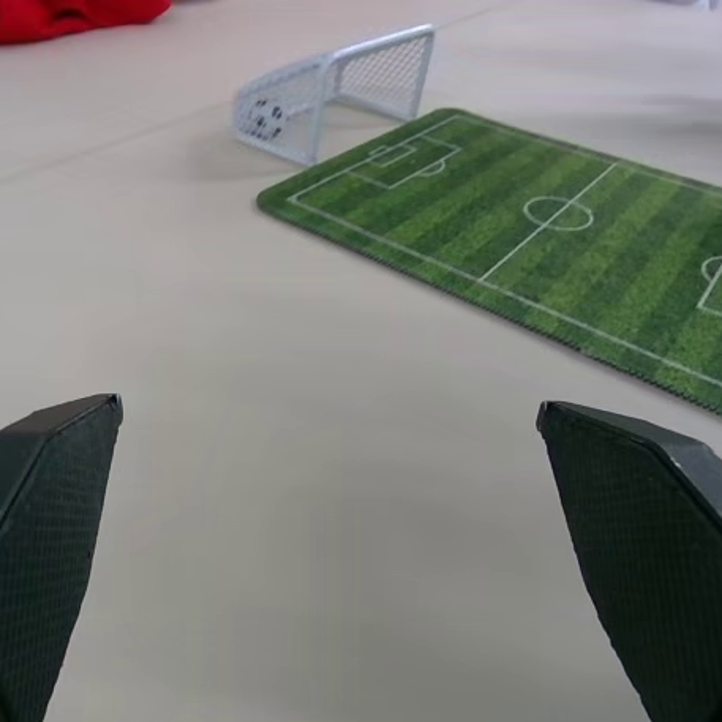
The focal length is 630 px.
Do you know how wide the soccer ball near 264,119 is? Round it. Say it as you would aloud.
two centimetres

